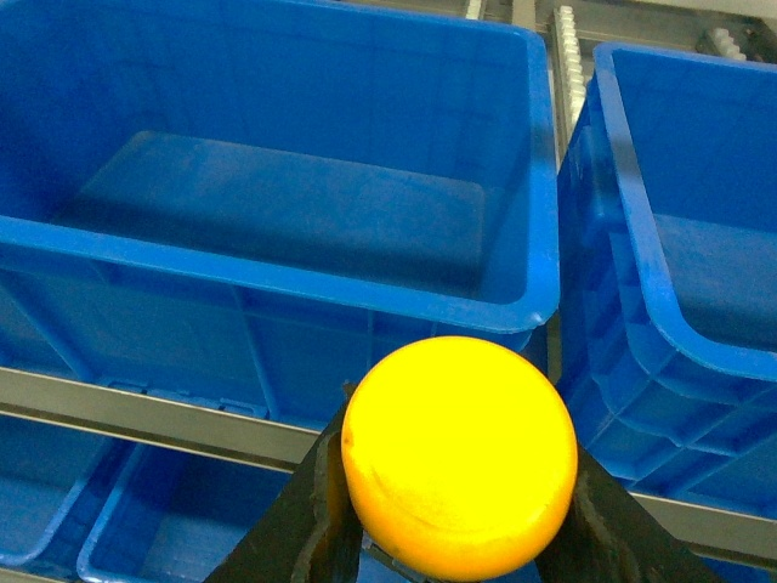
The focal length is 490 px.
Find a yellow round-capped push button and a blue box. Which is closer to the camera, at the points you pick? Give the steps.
Yellow round-capped push button: at (459, 446), depth ≈ 7.0 cm
Blue box: at (657, 351), depth ≈ 21.9 cm
Compare the depths: 7.0 < 21.9
Closer to the camera: yellow round-capped push button
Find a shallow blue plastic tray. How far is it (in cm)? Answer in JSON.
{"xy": [61, 515], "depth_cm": 61.9}
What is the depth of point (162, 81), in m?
0.492
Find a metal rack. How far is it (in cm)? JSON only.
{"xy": [716, 533], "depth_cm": 32.6}
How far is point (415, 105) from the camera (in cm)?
46.2
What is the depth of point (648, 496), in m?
0.305
